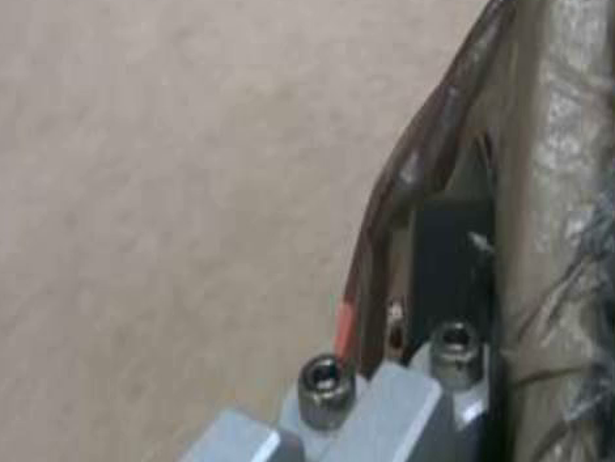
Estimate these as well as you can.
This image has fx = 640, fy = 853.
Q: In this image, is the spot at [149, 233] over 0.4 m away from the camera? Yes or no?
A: yes
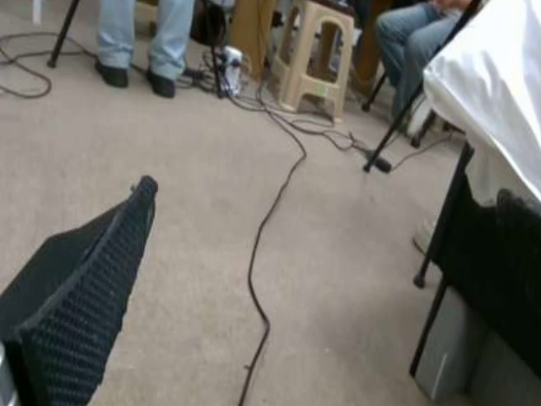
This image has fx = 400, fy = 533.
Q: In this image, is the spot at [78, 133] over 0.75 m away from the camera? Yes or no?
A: yes
